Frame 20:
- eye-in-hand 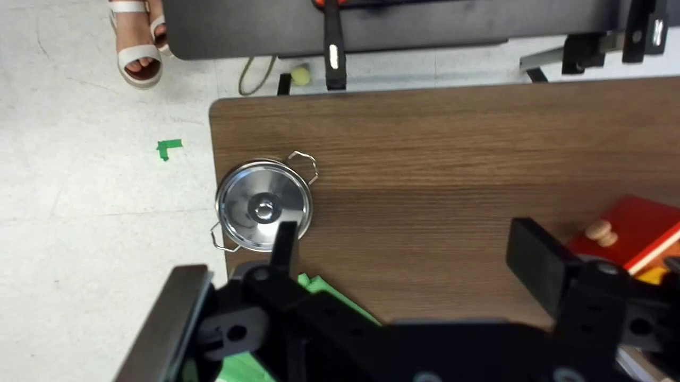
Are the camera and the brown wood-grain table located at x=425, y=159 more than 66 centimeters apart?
No.
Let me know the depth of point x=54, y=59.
114.3 centimeters.
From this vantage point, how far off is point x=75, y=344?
138.0 centimeters.
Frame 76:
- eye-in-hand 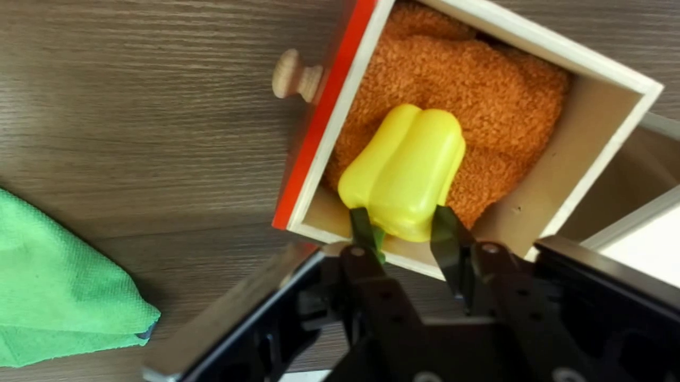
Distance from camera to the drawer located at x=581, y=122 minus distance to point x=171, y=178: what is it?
-7.3 centimeters.
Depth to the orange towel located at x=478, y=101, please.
18.0 centimeters.
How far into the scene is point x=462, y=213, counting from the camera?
20.3 centimeters.
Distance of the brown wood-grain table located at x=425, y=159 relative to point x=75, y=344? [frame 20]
151.8 centimeters.
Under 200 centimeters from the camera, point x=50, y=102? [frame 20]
Yes.
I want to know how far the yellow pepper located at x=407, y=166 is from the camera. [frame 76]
16.5 centimeters.
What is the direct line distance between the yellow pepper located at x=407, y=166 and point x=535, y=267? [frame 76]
6.4 centimeters.
